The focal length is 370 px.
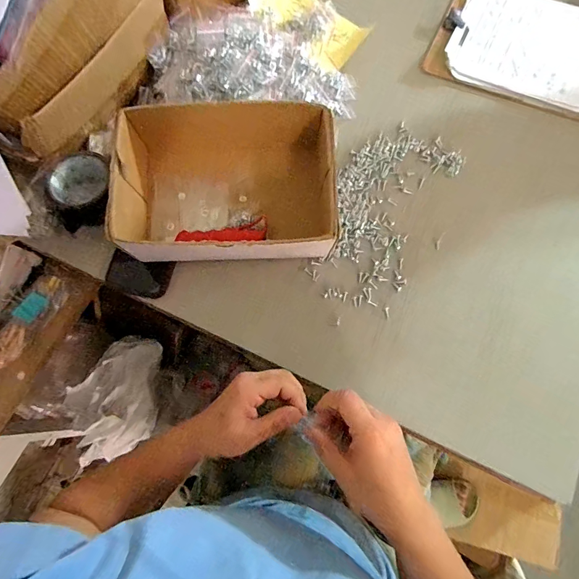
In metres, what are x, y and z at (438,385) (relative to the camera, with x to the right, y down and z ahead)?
(0.173, 0.111, 0.428)

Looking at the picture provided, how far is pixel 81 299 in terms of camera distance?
0.580 m

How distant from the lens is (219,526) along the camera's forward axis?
0.320 metres

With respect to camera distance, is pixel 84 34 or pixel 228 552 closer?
pixel 228 552

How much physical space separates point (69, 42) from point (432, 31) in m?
0.550

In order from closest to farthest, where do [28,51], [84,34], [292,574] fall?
[292,574] → [28,51] → [84,34]

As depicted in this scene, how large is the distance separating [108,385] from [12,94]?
531mm

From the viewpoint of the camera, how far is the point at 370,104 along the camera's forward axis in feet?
1.885

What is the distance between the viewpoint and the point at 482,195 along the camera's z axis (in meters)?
0.503

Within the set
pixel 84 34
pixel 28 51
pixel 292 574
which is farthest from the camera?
pixel 84 34

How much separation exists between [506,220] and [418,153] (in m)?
0.155

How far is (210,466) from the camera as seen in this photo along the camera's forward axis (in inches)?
20.54

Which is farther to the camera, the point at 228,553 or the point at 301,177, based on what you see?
the point at 301,177

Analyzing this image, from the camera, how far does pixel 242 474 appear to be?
533 mm

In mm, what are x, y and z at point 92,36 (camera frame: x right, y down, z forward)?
(-248, -318, 465)

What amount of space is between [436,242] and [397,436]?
26.9 cm

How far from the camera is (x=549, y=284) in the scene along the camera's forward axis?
462 mm

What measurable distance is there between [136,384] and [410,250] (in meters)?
0.592

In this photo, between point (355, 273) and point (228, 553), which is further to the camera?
point (355, 273)

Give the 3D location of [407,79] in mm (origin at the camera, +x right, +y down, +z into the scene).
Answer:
(187, -334, 587)

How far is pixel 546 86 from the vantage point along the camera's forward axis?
0.569 m

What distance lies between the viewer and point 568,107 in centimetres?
55.7

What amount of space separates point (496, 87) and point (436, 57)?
0.107 metres
